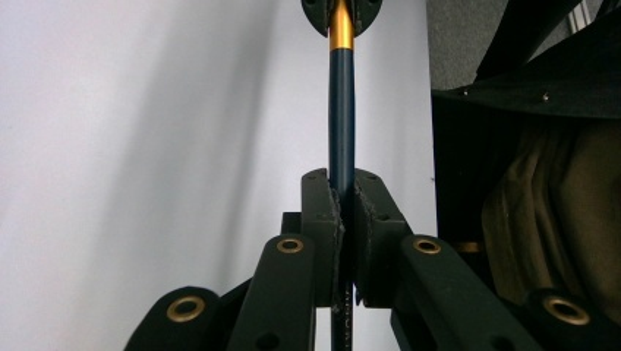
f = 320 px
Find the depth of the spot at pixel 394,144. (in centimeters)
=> 23.2 centimeters
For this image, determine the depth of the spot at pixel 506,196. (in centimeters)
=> 30.3 centimeters
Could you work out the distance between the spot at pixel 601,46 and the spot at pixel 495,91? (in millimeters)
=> 94 millimeters
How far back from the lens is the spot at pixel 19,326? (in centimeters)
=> 18.1 centimeters
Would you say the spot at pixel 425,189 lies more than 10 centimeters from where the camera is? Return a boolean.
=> True
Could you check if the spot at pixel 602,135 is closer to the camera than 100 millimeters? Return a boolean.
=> False
